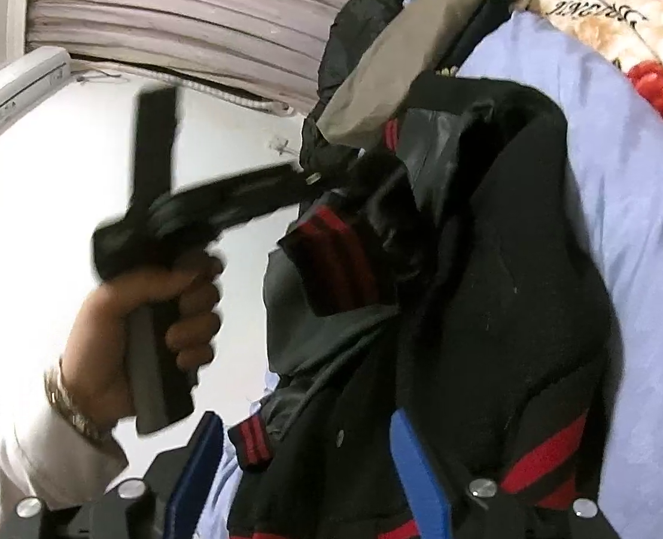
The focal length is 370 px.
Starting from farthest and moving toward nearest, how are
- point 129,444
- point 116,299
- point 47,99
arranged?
point 47,99 → point 129,444 → point 116,299

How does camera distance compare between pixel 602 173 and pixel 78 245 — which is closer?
pixel 602 173

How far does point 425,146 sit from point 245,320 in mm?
800

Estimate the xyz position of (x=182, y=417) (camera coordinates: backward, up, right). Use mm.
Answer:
(-203, -91, -94)

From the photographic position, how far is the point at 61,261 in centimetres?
92.8

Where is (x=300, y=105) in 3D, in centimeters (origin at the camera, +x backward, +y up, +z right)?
(-190.4, 92.1, -16.0)

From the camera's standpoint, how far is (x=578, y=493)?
9.3cm

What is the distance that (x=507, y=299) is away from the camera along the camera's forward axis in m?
0.17

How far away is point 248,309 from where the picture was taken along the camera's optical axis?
109.9cm

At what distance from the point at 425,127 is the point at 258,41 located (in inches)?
63.37

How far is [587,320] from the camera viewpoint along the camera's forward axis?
4.25 inches

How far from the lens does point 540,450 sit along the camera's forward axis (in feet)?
0.33

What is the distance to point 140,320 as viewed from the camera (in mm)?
195

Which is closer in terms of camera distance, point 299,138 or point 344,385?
point 344,385

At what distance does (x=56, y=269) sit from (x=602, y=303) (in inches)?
48.71

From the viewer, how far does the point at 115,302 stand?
0.18 m

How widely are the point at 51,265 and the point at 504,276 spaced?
1205mm

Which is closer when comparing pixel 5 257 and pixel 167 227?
pixel 167 227

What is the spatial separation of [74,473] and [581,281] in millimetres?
319

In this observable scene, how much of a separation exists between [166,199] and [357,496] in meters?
0.22

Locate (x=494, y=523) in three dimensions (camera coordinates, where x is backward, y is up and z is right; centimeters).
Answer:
(-5.7, -5.0, 3.5)

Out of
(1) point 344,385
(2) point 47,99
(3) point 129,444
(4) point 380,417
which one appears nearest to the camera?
(4) point 380,417

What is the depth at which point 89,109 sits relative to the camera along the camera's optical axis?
141.8 cm
